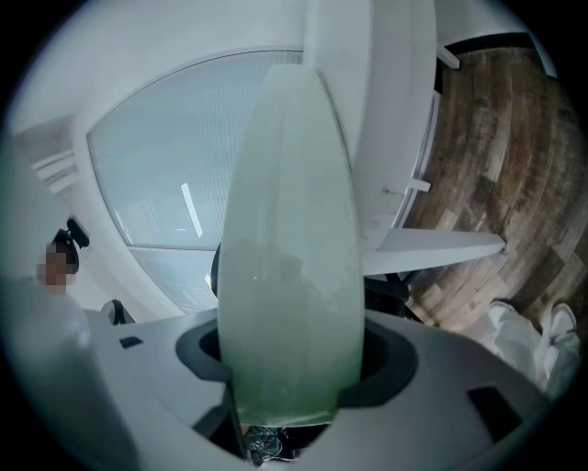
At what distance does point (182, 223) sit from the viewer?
0.798 metres

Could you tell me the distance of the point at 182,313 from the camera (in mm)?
1753

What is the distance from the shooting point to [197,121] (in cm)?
47.4

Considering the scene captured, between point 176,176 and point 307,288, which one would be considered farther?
point 176,176

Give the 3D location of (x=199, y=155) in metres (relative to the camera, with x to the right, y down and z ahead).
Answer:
(-0.494, -0.415, 0.575)

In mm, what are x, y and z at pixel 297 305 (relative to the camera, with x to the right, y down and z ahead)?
(1, 33, 61)

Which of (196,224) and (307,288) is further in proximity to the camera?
(196,224)

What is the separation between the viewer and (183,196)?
27.28 inches

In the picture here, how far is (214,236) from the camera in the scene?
87.5 centimetres

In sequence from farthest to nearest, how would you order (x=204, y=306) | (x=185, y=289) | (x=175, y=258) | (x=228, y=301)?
(x=204, y=306), (x=185, y=289), (x=175, y=258), (x=228, y=301)

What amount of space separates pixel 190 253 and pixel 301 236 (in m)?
1.238

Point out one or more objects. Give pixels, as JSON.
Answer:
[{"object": "folder", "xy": [288, 230]}]

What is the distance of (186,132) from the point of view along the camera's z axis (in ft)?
1.623

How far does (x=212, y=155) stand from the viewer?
584mm

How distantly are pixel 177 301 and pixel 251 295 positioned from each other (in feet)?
7.669

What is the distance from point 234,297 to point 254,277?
0.58 inches

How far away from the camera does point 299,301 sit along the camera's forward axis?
0.203ft

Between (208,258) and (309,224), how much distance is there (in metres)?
1.171
